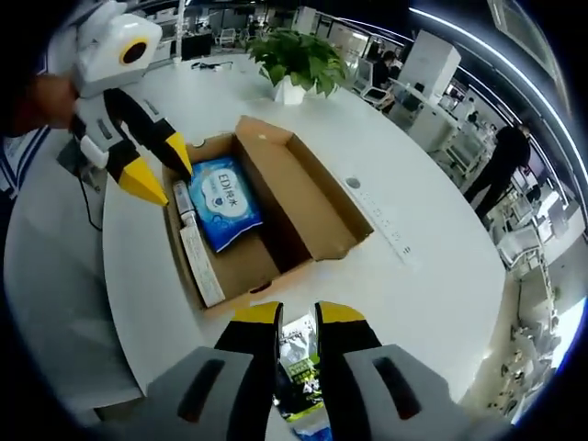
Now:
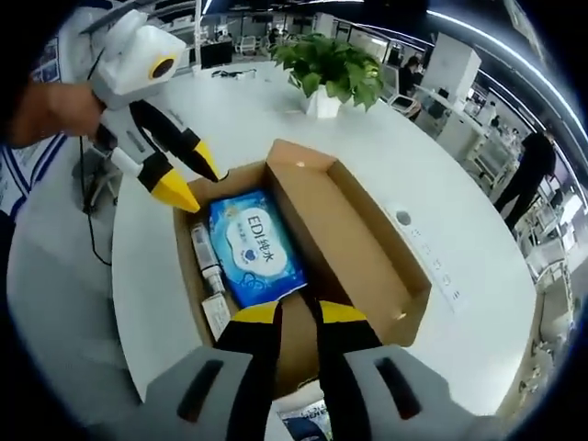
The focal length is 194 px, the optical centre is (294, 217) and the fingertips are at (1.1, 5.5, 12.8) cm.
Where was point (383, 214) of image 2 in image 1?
[330, 175]
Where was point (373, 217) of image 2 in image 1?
[322, 178]
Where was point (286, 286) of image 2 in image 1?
[246, 223]
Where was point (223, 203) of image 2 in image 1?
[200, 165]
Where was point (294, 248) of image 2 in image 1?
[254, 197]
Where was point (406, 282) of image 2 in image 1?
[351, 228]
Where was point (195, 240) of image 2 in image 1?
[176, 193]
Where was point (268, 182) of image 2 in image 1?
[236, 149]
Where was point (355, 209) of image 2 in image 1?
[308, 173]
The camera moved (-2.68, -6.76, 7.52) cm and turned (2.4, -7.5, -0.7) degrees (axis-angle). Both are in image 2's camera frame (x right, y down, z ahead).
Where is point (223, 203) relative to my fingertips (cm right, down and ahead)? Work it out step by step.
Same point in image 1: (200, 165)
Lens distortion: too large to triangulate
Depth ≈ 29.6 cm
Right of the camera ≈ -11.4 cm
Down from the camera ≈ -2.2 cm
Offset = (right, down, depth) - fingertips = (-11.4, -2.2, 29.6) - (1.1, 5.5, 12.8) = (-12.5, -7.7, 16.8) cm
Is that point where the fingertips would close? no
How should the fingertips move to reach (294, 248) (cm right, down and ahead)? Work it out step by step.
Same point in image 1: (254, 197)
Lens distortion: small
Without the rotation = (254, 197) rotated by (-2.4, 7.5, 0.7) degrees = (280, 205)
Disparity in y = 205 - 248 = -43 px
Pixels from centre = 205 - 217 = -12 px
Depth = (focal length · move down - pixels from centre · move ahead) / disparity = (194 · (-6.76) - (-12) · 7.52) / (-43) = (-1311.44 - (-90.24)) / (-43) = -1221.2 / (-43) = 28.4 cm
Right of the camera = (x - centre x) · depth / focal length = (294 - 294) · 28.4 / 194 = 0.0 cm
Down from the camera = (y - centre y) · depth / focal length = (248 - 217) · 28.4 / 194 = 4.5 cm
Offset = (right, down, depth) - fingertips = (0.0, 4.5, 28.4) - (1.1, 5.5, 12.8) = (-1.1, -1.0, 15.6) cm
Is that point where the fingertips would close? no
